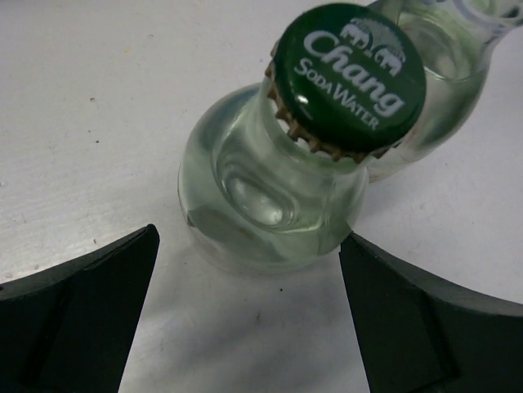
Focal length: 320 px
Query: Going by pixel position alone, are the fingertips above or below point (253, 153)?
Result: Below.
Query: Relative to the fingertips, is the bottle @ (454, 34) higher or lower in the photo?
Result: Higher.
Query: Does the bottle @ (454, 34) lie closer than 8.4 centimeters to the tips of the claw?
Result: Nope.
